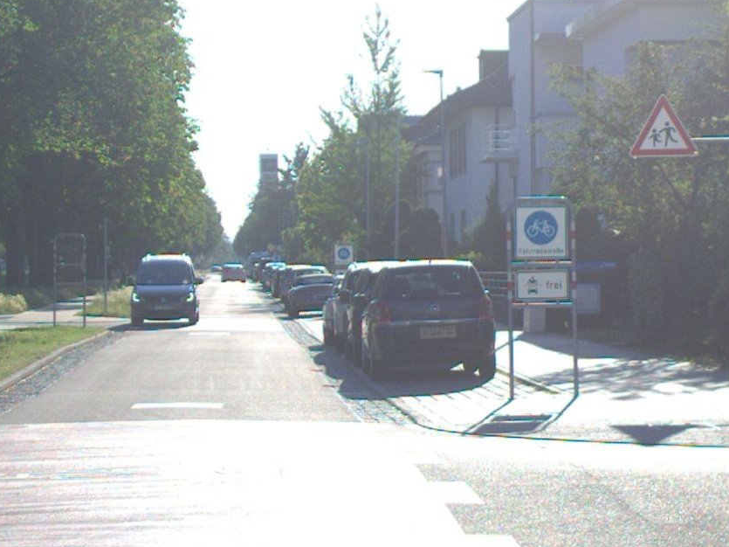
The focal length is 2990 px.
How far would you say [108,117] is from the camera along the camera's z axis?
70.2 metres

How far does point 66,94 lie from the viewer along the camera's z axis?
69113 mm

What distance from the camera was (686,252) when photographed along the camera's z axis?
49.3 m

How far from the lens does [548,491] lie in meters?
19.9

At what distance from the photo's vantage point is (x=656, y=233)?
49432mm

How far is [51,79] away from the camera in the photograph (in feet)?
227

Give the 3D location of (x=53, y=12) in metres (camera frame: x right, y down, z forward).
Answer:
(-7.24, -6.03, 69.73)

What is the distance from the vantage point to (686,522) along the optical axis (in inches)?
707

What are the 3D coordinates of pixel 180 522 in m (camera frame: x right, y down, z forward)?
(-1.07, 1.44, 17.41)

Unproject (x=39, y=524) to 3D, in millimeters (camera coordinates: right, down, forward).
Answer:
(-1903, 1460, 17509)

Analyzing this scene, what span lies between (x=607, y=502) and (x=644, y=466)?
3.51 metres

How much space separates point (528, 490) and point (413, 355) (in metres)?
21.0

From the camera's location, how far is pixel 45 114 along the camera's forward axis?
6997 centimetres

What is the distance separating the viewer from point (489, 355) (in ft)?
133

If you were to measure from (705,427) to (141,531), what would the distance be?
11756 millimetres

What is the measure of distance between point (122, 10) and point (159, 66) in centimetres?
159
